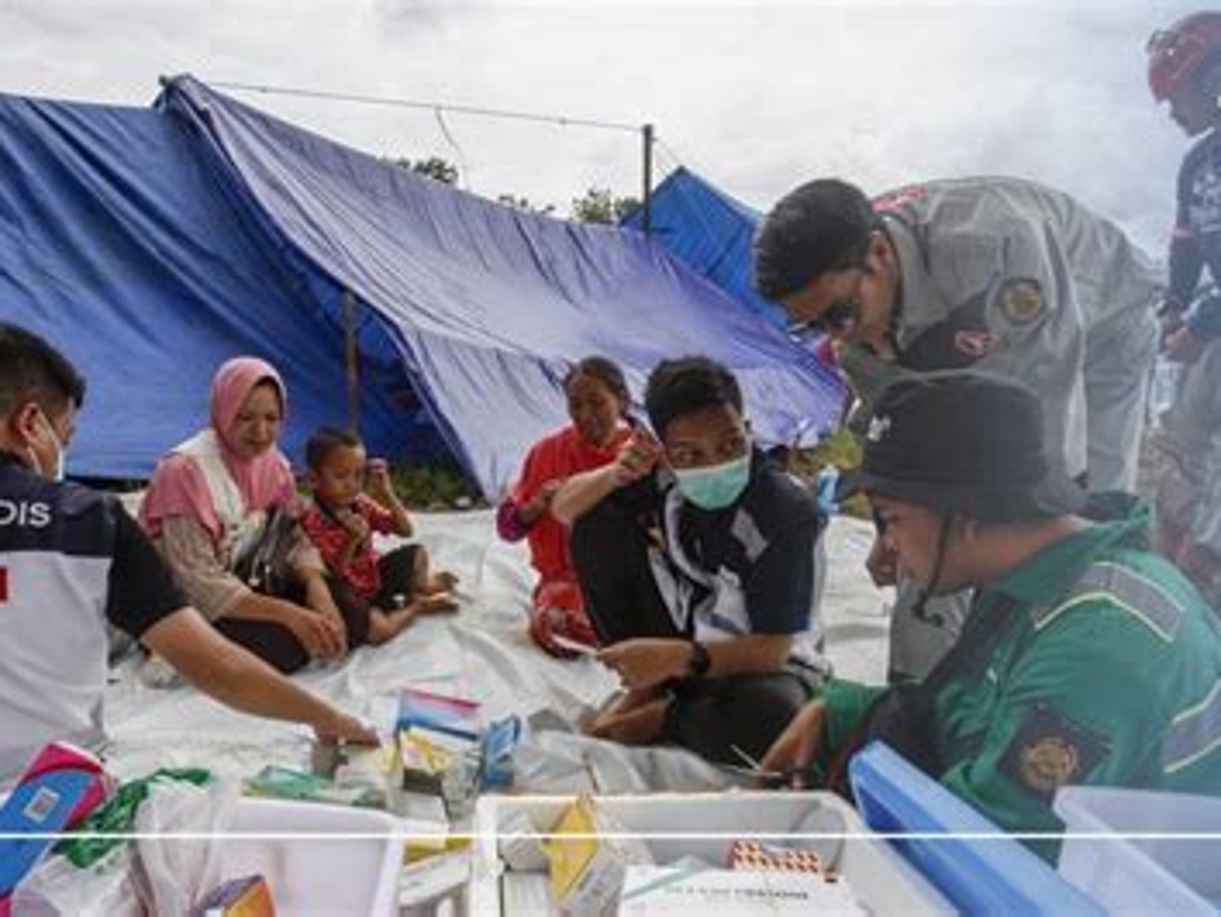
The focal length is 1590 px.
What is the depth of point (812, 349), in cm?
400.4
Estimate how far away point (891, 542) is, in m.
4.096
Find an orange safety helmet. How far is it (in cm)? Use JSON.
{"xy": [1191, 49], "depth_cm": 390.3}
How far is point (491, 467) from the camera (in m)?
4.161
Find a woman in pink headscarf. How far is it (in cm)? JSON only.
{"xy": [246, 529], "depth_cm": 426.4}
